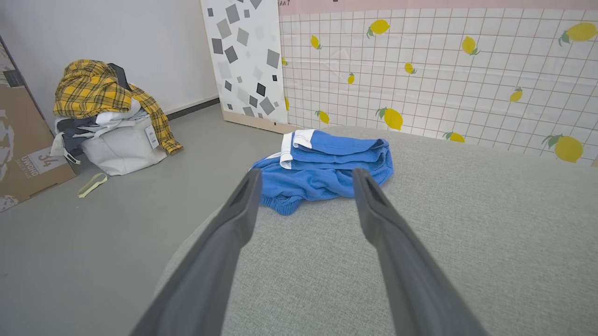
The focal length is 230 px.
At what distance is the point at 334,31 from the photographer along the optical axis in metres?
0.953

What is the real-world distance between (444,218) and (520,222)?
0.089 metres

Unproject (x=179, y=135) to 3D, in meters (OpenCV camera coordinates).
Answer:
(-0.768, -0.159, 1.509)

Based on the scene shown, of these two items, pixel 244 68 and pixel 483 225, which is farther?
pixel 244 68

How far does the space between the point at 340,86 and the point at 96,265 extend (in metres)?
1.134

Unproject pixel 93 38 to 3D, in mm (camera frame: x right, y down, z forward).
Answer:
(-1124, -673, 1223)

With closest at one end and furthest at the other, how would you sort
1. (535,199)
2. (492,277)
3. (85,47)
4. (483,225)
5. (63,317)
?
(492,277)
(483,225)
(535,199)
(63,317)
(85,47)

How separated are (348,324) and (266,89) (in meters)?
1.232

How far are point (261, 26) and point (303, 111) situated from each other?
1.509 feet

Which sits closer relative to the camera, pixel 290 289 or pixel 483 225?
pixel 290 289

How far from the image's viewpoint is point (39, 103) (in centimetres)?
111.3

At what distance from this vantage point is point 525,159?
38.9cm

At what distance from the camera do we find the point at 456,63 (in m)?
0.788

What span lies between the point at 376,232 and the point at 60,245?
1.135m

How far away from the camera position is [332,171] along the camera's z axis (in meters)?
0.327

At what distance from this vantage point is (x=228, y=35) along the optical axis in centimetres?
123.6

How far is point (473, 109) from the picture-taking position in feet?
2.700

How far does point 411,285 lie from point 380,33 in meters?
1.000

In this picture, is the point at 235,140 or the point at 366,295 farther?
the point at 235,140

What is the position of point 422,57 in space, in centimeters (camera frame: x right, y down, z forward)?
(46.9, -37.7, 83.6)

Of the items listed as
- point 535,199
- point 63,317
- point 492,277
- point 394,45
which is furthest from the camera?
point 394,45

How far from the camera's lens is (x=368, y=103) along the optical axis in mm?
1023

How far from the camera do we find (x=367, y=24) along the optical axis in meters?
0.878
